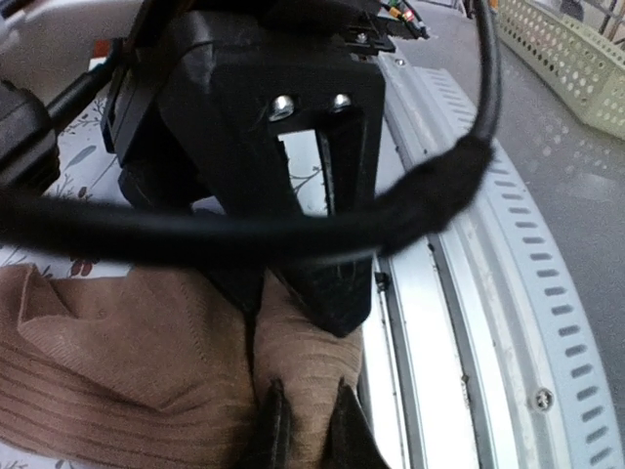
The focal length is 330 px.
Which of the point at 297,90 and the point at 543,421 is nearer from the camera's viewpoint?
the point at 297,90

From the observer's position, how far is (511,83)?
290mm

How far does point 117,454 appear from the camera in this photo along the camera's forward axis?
78 millimetres

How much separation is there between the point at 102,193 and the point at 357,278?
14.5cm

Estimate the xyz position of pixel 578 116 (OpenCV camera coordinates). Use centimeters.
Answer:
(29.3, -12.3, 26.7)

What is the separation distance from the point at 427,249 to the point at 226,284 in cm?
9.5

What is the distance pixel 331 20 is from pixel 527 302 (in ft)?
0.483

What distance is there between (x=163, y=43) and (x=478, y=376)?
0.152 meters

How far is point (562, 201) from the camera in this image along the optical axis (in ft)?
0.597

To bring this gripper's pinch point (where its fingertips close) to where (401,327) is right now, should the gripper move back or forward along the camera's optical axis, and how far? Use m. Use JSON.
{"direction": "forward", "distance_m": 0.034}

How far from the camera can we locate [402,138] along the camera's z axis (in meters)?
0.202

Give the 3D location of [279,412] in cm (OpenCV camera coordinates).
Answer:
(-0.8, 4.6, 7.6)

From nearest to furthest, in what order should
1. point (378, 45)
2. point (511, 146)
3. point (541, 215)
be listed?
point (541, 215) < point (511, 146) < point (378, 45)

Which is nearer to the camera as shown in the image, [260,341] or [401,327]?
[260,341]

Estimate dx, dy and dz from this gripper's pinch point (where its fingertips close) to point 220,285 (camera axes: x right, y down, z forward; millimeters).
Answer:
(-30, -33, 14)

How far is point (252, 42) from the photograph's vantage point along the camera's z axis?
6.1 cm

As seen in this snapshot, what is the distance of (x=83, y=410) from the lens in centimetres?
8.5

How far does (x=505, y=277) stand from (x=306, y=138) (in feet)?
0.445

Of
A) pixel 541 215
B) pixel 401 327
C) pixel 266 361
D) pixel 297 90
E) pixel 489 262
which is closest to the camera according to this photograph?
pixel 297 90

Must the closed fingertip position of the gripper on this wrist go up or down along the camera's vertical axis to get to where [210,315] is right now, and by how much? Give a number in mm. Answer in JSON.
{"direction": "up", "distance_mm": 22}

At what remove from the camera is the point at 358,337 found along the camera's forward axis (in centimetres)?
9.8

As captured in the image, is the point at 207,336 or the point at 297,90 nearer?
the point at 297,90

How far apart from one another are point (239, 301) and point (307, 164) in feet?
0.313

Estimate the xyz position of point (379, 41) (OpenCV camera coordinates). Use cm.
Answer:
(6.9, -18.7, 29.0)

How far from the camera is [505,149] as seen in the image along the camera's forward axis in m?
0.209

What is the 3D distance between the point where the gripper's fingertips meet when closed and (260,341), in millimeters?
24

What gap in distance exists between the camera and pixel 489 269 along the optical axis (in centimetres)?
14.6
